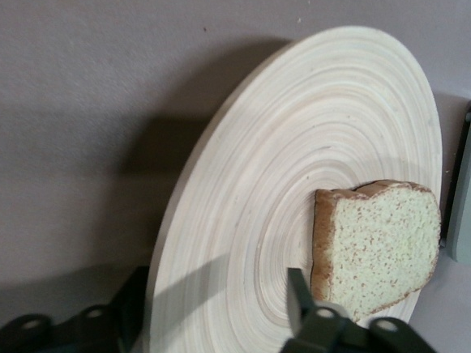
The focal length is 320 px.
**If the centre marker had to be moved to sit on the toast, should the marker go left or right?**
right

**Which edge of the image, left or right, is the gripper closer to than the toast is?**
left

